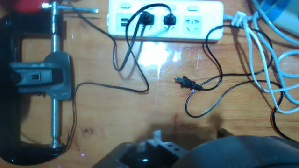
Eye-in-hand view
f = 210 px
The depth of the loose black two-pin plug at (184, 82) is 40.6 centimetres.
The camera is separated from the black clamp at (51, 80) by 37.5 centimetres.
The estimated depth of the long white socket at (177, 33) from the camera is 39.6 centimetres.
